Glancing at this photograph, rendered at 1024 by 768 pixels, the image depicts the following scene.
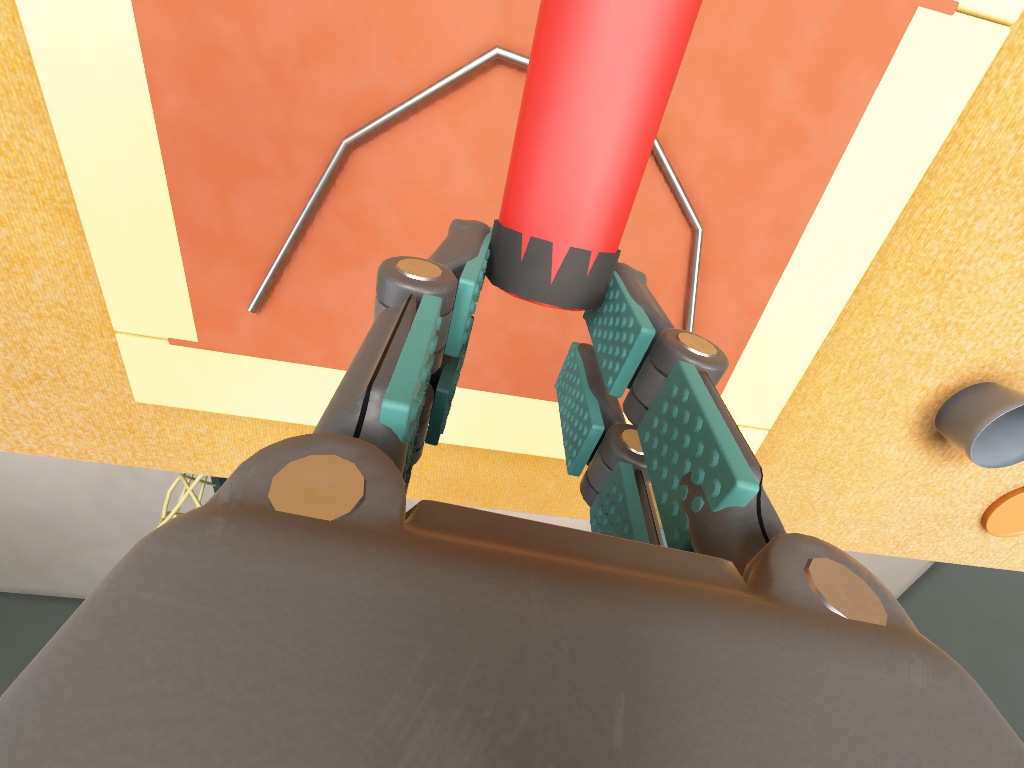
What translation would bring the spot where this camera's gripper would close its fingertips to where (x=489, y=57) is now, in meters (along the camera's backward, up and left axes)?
(-0.181, 0.228, 0.022)

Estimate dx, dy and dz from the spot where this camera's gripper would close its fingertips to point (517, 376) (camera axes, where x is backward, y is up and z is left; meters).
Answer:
(-0.325, -0.005, -0.001)

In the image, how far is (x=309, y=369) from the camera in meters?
0.44

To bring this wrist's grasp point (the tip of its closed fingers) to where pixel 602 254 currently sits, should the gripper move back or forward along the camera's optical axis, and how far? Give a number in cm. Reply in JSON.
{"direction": "back", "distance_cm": 2.3}

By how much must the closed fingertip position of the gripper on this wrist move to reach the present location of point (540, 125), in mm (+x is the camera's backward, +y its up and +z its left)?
(35, 44, -1)

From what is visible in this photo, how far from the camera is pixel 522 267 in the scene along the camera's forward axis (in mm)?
106

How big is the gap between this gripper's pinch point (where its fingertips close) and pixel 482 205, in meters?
0.28

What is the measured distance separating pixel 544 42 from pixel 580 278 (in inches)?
1.95

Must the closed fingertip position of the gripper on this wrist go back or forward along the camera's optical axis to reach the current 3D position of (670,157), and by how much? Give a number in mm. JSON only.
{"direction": "forward", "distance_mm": 224}

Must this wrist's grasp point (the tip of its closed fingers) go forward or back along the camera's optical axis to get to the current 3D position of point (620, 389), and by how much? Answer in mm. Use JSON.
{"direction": "back", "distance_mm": 25}

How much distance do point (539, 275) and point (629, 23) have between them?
5.1 cm

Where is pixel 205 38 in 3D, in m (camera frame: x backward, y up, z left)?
(-0.307, 0.253, 0.225)

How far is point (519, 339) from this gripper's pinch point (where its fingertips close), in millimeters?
305

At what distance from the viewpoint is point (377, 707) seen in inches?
1.00

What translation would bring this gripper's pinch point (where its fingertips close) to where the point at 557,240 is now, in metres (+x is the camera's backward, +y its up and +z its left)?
(0.028, 0.021, -0.006)

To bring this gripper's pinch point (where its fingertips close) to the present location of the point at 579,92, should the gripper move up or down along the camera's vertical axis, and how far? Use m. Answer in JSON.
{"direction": "up", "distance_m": 0.047}

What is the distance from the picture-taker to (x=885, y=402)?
20.02 inches

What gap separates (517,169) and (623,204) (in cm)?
2.7

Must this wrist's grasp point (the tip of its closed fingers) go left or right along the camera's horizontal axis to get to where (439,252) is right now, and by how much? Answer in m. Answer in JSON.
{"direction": "left", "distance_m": 0.022}

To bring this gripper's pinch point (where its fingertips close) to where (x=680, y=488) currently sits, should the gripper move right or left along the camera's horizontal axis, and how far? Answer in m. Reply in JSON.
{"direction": "right", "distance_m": 0.023}
